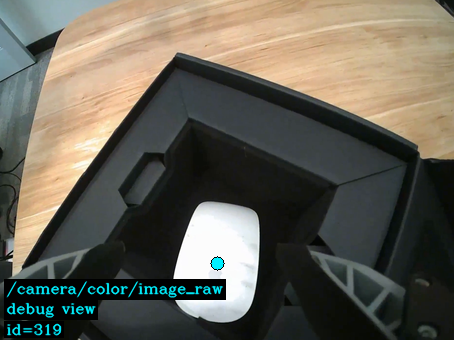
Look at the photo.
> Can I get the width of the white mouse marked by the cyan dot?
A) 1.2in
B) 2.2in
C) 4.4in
B)
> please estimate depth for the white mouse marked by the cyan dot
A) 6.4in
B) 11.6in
A)
